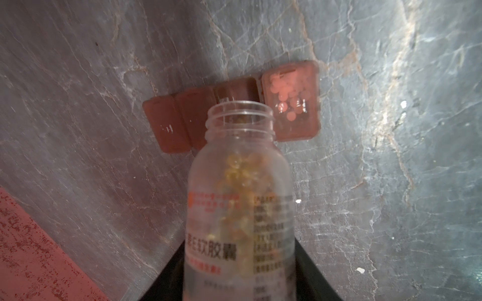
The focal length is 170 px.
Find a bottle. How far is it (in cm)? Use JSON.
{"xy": [240, 224], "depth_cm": 5.9}
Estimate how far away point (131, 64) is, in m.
0.132
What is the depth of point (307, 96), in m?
0.090
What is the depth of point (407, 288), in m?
0.166
